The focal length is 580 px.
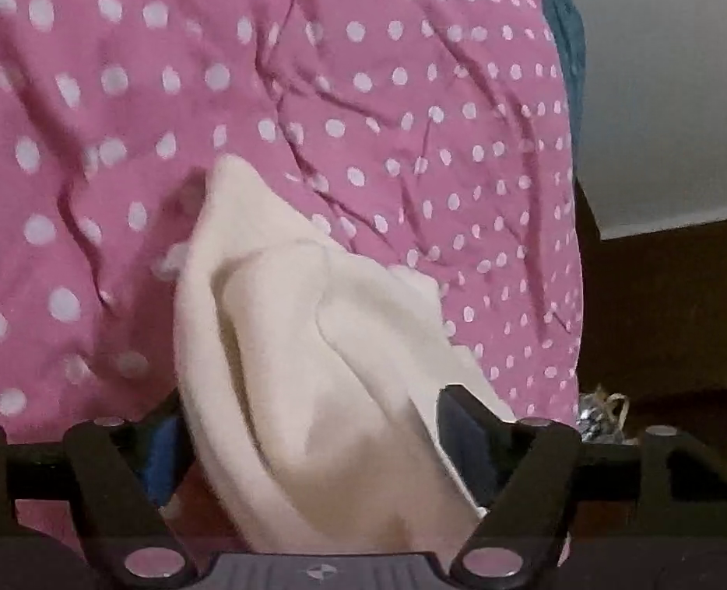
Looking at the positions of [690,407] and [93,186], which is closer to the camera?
[93,186]

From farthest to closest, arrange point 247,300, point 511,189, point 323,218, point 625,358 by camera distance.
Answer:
point 625,358
point 511,189
point 323,218
point 247,300

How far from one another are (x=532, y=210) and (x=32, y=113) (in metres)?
0.314

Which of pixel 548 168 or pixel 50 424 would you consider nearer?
pixel 50 424

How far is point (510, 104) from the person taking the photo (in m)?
0.329

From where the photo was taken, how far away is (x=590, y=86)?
2238 millimetres

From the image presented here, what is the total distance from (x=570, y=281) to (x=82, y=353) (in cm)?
38.6

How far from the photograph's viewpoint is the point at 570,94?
0.905 meters

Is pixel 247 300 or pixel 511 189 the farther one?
pixel 511 189

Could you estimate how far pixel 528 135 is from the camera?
345 mm

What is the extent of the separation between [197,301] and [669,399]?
8.018 feet

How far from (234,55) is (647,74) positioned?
94.68 inches

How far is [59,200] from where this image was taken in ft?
0.513

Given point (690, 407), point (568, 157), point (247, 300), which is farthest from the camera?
point (690, 407)

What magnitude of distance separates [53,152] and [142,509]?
4.76 inches

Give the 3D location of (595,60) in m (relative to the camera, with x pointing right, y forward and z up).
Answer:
(0.979, 2.125, 0.955)

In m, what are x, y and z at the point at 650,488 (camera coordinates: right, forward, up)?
(0.042, 0.074, -0.029)

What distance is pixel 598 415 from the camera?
201.6 centimetres

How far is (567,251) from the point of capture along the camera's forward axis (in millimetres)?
434

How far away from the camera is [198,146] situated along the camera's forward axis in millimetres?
201

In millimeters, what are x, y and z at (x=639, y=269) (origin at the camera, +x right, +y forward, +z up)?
(1387, 2670, 110)

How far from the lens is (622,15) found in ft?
6.266

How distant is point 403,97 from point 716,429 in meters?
2.235
